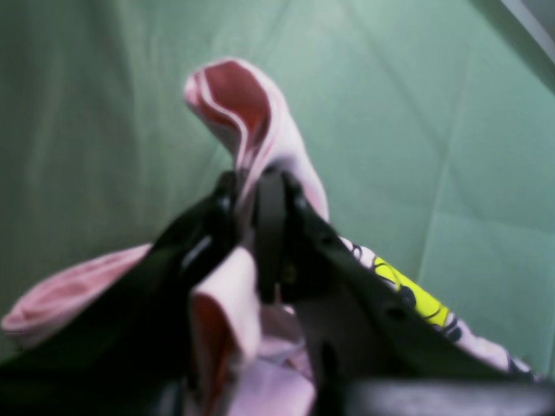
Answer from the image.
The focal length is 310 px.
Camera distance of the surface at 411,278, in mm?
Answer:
327 millimetres
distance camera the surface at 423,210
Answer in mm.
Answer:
351 millimetres
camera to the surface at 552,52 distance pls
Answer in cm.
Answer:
57 centimetres
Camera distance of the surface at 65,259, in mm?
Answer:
193 millimetres
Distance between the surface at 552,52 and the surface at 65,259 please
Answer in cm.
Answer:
78 centimetres
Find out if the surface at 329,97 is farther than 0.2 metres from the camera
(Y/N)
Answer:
Y
